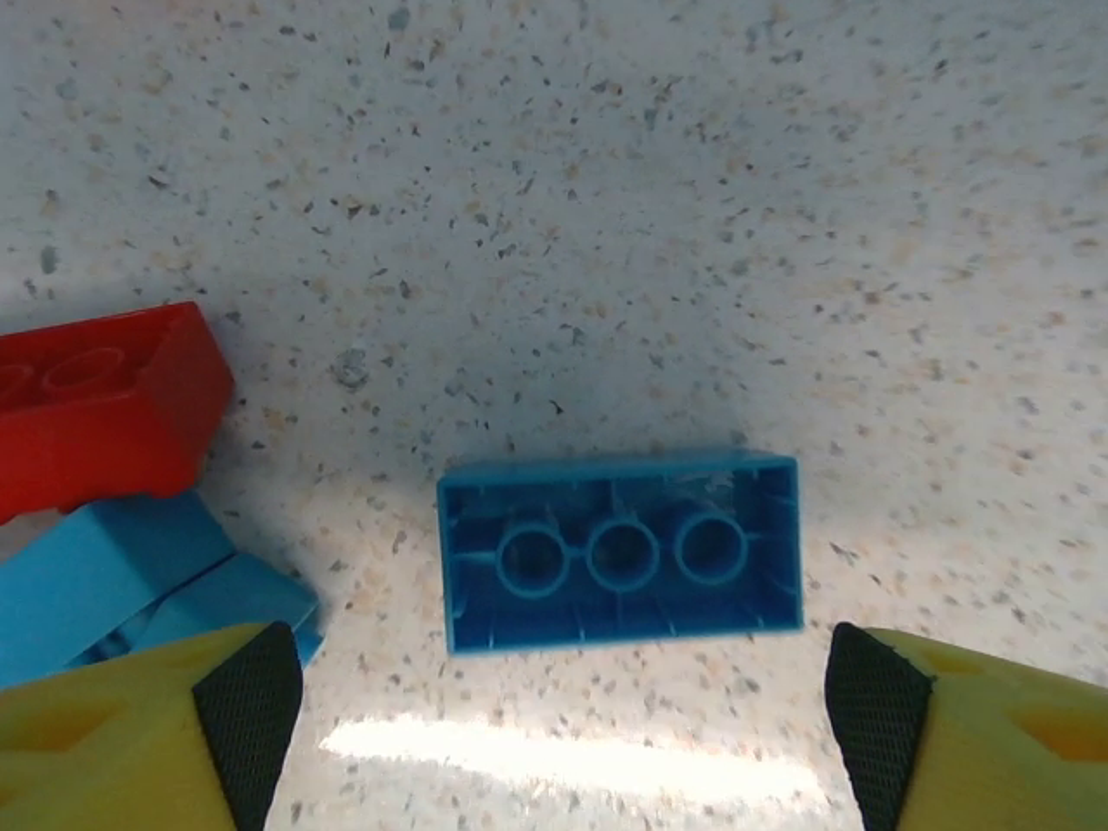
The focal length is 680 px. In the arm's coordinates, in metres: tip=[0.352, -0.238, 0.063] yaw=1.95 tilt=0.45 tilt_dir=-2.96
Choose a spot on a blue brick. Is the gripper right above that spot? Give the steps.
Blue brick: pixel (620, 551)
Where the gripper would land: (549, 599)
Error right in the picture ~ 0.014 m
Error up in the picture ~ 0.008 m
Picture right, in the arm's axes = (cos(yaw), sin(yaw)) = (cos(1.95), sin(1.95)) = (-0.370, 0.929)
Picture up, in the arm's axes = (-sin(yaw), cos(yaw)) = (-0.929, -0.370)
Move = error right * picture right + error up * picture up = 0.014 * (-0.370, 0.929) + 0.008 * (-0.929, -0.370) = (-0.013, 0.010) m
Target = tip + move = (0.352, -0.238) + (-0.013, 0.010) = (0.339, -0.228) m
Distance to move = sqrt((-0.013)**2 + 0.010**2) = 0.016 m
Lined up (within 0.02 m)? 0.016 < 0.02, so yes
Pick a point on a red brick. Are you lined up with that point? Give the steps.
Red brick: pixel (104, 407)
Where the gripper would land: (549, 599)
Error right in the picture ~ -0.070 m
Error up in the picture ~ 0.035 m
Picture right, in the arm's axes = (cos(yaw), sin(yaw)) = (cos(1.95), sin(1.95)) = (-0.370, 0.929)
Picture up, in the arm's axes = (-sin(yaw), cos(yaw)) = (-0.929, -0.370)
Move = error right * picture right + error up * picture up = -0.070 * (-0.370, 0.929) + 0.035 * (-0.929, -0.370) = (-0.007, -0.078) m
Target = tip + move = (0.352, -0.238) + (-0.007, -0.078) = (0.345, -0.316) m
Distance to move = sqrt((-0.007)**2 + (-0.078)**2) = 0.078 m
Lined up (within 0.02 m)? 0.078 >= 0.02, so no
